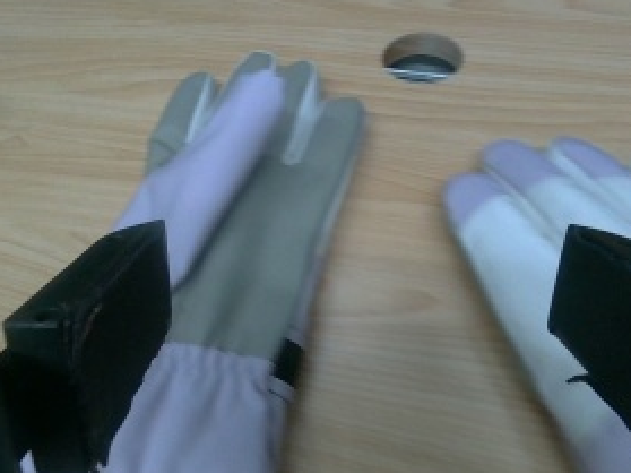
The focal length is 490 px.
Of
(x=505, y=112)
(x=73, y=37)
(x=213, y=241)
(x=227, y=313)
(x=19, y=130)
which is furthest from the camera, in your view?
(x=73, y=37)

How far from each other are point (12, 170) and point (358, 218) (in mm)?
212

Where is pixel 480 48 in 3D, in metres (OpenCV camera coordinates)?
(0.104, -0.119, 0.308)

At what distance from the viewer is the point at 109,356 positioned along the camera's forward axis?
72 millimetres

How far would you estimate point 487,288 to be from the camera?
199 mm

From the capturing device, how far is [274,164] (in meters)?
0.24

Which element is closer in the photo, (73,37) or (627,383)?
(627,383)

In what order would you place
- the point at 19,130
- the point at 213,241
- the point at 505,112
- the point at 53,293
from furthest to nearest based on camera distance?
the point at 19,130
the point at 505,112
the point at 213,241
the point at 53,293

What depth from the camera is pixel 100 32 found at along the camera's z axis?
0.36 m

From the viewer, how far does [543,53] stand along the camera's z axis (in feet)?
0.98

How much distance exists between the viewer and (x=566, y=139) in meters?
0.23

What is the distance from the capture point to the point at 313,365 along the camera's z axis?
0.688 feet

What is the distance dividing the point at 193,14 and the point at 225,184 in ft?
0.72

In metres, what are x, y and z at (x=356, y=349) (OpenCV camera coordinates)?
(0.017, 0.048, 0.211)

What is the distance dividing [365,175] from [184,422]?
0.496 ft

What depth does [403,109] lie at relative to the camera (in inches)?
11.27

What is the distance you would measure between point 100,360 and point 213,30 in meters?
0.33

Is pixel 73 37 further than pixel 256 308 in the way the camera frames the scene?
Yes

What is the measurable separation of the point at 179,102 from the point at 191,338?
14.7cm

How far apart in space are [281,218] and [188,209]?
43 mm

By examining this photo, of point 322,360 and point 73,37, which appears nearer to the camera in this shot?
point 322,360

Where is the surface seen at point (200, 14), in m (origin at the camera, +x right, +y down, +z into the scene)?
(-0.086, -0.166, 0.363)

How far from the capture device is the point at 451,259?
0.751 ft
